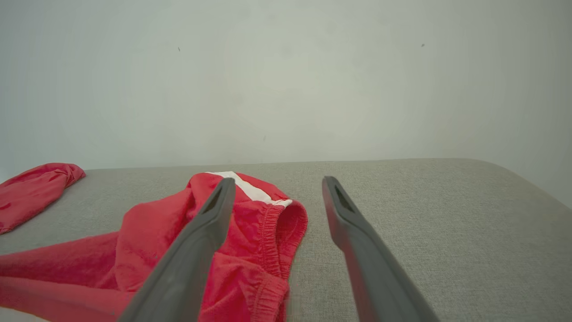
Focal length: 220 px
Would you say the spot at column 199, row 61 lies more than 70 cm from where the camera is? Nope
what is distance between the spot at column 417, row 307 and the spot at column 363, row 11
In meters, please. Close to 0.590 m.
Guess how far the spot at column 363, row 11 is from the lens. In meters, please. Roughly 0.470 m.
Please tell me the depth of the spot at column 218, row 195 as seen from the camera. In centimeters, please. The camera is 9.8 cm from the spot at column 218, row 195.
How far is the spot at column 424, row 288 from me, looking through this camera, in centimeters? Somewhere near 19.4 cm.
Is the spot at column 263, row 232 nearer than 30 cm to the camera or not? Yep
